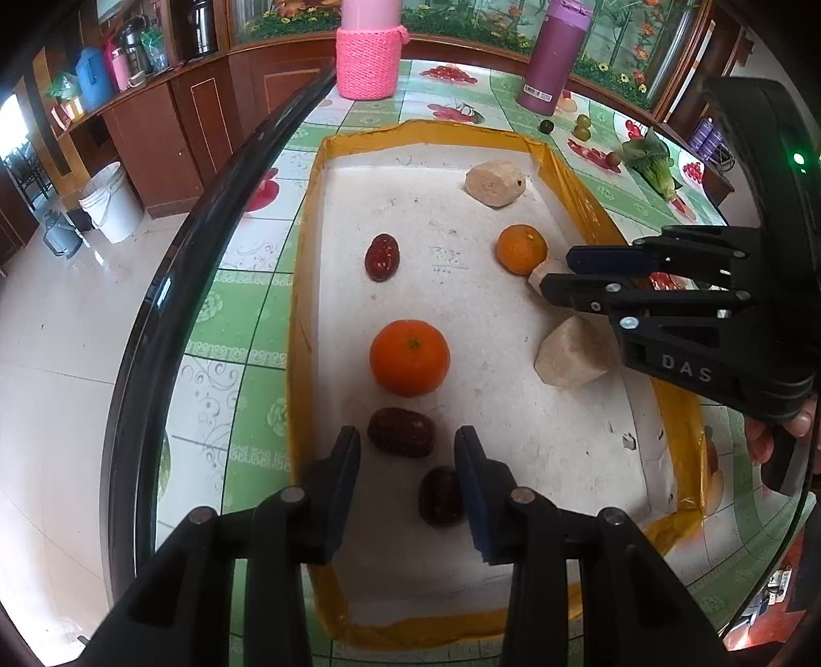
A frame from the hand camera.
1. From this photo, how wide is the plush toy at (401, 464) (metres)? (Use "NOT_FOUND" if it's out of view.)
NOT_FOUND
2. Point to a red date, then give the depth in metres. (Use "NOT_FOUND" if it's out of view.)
(382, 256), 0.165 meters
